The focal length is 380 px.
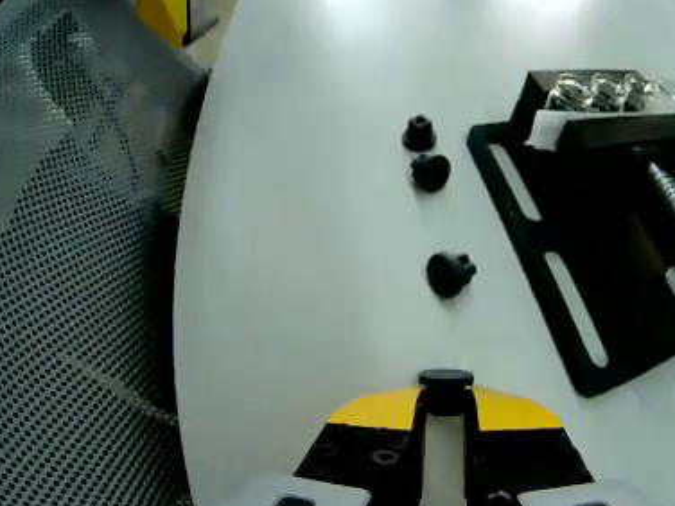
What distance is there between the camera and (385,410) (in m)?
0.097

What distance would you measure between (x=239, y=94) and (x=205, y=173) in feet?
0.241

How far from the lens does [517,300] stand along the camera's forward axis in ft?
0.478

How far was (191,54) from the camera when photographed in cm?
27.8

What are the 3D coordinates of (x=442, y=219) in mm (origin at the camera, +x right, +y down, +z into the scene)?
(49, -15, 171)

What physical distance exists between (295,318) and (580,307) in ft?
0.396

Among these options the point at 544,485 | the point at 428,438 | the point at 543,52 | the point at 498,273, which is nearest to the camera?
the point at 544,485

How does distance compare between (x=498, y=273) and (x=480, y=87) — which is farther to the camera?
(x=480, y=87)

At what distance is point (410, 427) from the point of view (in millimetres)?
86

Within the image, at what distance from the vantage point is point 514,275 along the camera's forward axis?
0.151m

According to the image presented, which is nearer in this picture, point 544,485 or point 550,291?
point 544,485

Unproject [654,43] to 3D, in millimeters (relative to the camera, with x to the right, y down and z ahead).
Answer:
(313, -214, 243)

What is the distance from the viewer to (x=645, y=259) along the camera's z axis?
0.385 feet

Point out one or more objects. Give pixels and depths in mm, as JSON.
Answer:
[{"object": "vise", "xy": [632, 230], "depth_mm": 125}, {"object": "vial", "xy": [571, 85], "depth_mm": 137}]

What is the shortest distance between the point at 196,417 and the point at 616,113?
0.230 metres

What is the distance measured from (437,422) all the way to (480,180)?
11.9 centimetres

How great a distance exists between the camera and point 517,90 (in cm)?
21.4

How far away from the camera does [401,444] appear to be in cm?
7.8
